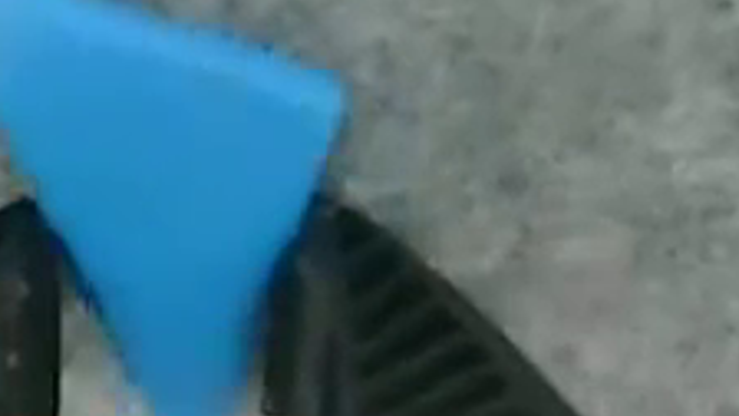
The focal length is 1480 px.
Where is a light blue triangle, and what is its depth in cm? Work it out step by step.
Location: (143, 120)
Opposite edges: (43, 216), (317, 70)
Apparent span = √((317 - 43)² + (216 - 70)²) = 310 px
True span ≈ 2.4 cm
Distance = focal length · true span / apparent span = 1480 · 2.4 / 310 = 11.5 cm
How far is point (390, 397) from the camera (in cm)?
10.0
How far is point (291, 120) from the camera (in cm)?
10.9
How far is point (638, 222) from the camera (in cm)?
11.7
